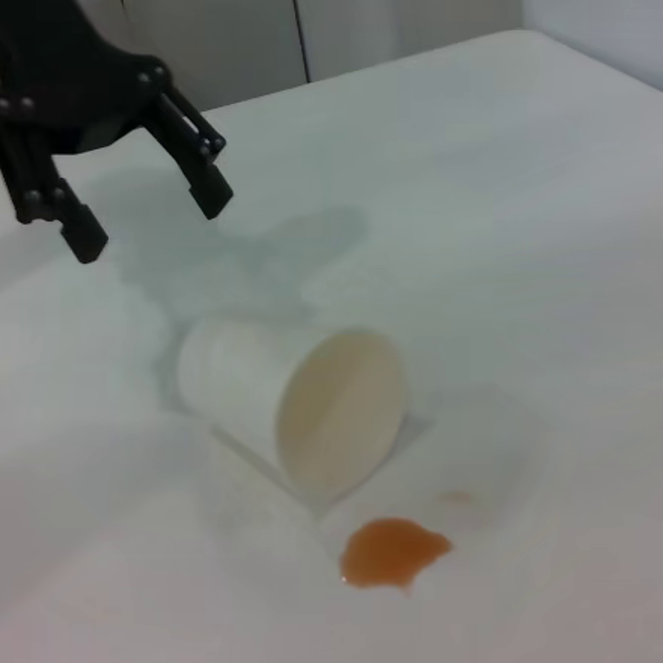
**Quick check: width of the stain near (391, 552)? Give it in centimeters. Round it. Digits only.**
4

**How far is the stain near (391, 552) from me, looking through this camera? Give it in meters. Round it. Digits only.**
0.37

